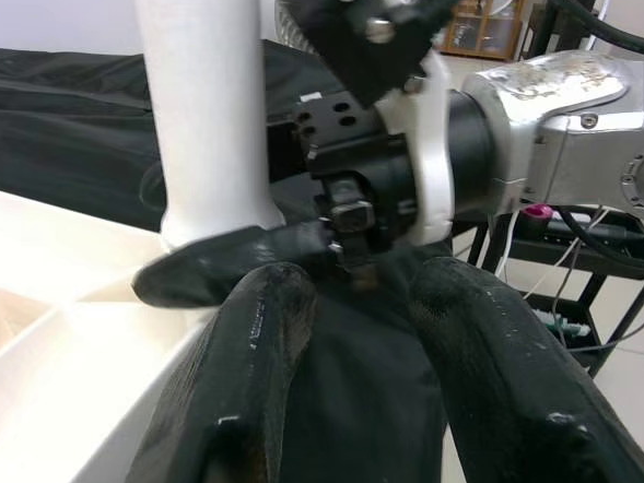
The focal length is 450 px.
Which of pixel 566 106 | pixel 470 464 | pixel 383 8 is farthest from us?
pixel 566 106

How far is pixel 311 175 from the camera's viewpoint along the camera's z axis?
0.146 meters

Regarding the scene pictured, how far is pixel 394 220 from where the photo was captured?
0.149 meters

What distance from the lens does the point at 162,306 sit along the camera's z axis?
15.0cm

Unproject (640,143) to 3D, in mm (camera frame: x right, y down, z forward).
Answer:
(112, -34, 155)

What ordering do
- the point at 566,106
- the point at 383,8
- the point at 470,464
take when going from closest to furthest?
1. the point at 470,464
2. the point at 383,8
3. the point at 566,106

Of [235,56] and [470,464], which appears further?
[235,56]

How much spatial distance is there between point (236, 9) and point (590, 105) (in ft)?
0.402

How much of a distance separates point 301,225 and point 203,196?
0.118ft

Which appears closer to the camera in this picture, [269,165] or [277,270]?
[277,270]

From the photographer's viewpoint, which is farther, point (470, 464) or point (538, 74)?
point (538, 74)

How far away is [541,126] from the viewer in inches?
6.00

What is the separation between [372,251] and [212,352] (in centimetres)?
10.1

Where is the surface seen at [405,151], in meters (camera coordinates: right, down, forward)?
(0.027, -0.029, 0.142)

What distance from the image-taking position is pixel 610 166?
16.1 centimetres

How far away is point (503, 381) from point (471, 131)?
0.117 m

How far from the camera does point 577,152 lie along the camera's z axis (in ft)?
0.517

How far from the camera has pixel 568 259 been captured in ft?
2.674

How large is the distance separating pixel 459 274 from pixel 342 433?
13.7cm

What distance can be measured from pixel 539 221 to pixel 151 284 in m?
0.825

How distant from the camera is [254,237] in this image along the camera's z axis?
0.142 metres

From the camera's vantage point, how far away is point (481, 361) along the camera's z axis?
0.066m

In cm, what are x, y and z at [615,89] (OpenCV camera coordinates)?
(10.3, -5.4, 15.5)
